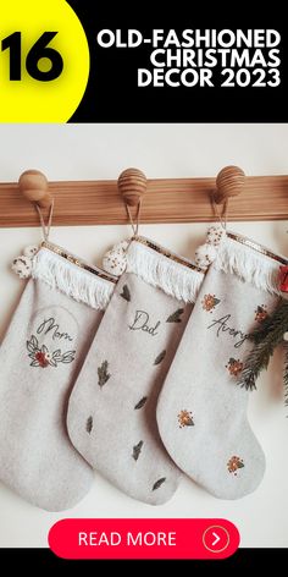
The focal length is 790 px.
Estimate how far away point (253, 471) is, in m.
1.30
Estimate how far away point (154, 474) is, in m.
1.29
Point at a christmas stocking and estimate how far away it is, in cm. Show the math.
Location: (219, 369)
Edge pixels: (204, 487), (238, 235)
Size in pixels = √((238 - 204)² + (487 - 235)²) = 254 px
Physical size ≈ 42.0 cm
Distance from the camera = focal length × physical size / size in pixels = 790 × 42.0 / 254 = 130.6 cm
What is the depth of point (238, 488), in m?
1.29
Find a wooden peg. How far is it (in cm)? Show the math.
Location: (132, 186)
Edge pixels: (132, 169), (132, 205)
Size in pixels = 205 - 169 = 36 px
Physical size ≈ 6.0 cm
Distance from the camera = focal length × physical size / size in pixels = 790 × 6.0 / 36 = 131.7 cm
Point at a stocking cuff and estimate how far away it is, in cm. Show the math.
Location: (73, 276)
Edge pixels: (36, 256), (110, 297)
Size in pixels = √((110 - 36)² + (297 - 256)²) = 85 px
Physical size ≈ 14.5 cm
Distance from the camera = focal length × physical size / size in pixels = 790 × 14.5 / 85 = 134.8 cm
